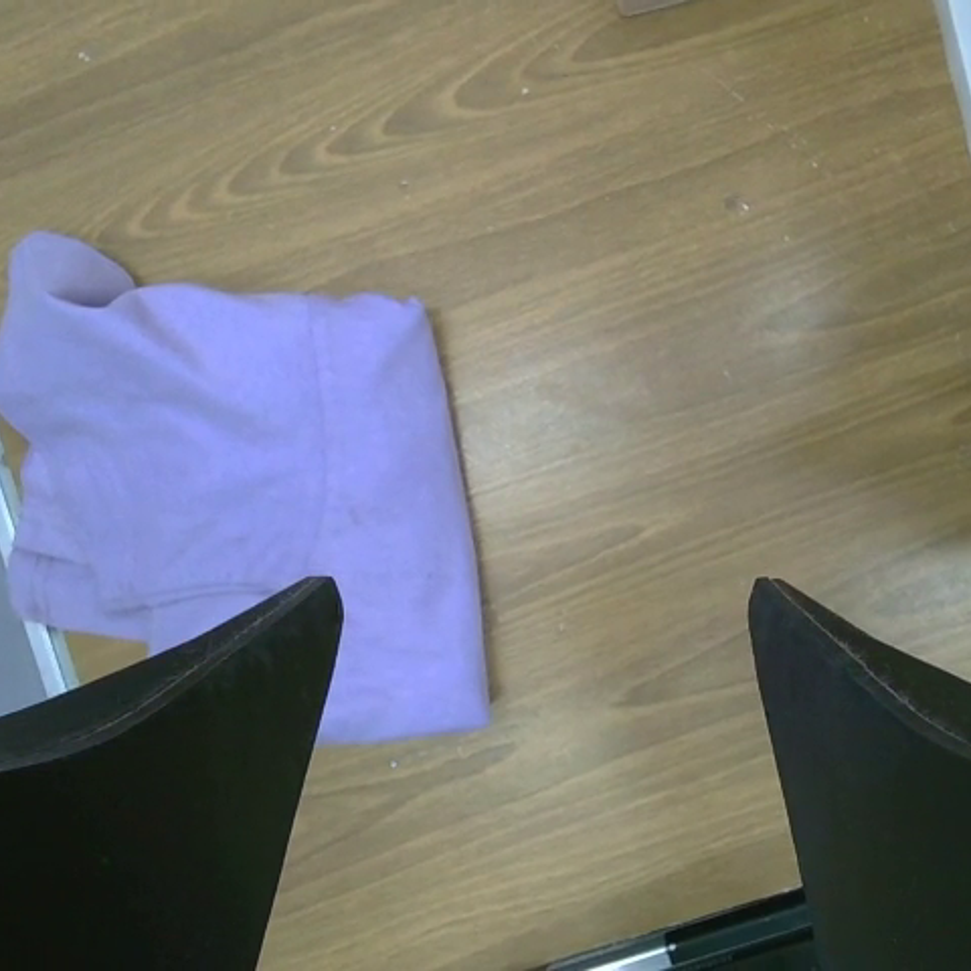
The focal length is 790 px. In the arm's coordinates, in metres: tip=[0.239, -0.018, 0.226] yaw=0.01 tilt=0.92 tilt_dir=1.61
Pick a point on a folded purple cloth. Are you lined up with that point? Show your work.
Folded purple cloth: pixel (227, 486)
Where the gripper would land if lowered vertically: (581, 556)
Error right in the image ≈ -0.148 m
Error up in the image ≈ 0.031 m
Image right, in the arm's axes = (cos(yaw), sin(yaw)) = (cos(0.01), sin(0.01)) = (1.000, 0.010)
Image up, in the arm's axes = (-sin(yaw), cos(yaw)) = (-0.010, 1.000)
Move = error right × image right + error up × image up = -0.148 × (1.000, 0.010) + 0.031 × (-0.010, 1.000) = (-0.148, 0.030) m
Target = tip + move = (0.239, -0.018) + (-0.148, 0.030) = (0.091, 0.012) m
Distance to move = √((-0.148)² + 0.030²) = 0.151 m
Lined up (within 0.02 m)? 0.151 ≥ 0.02, so no
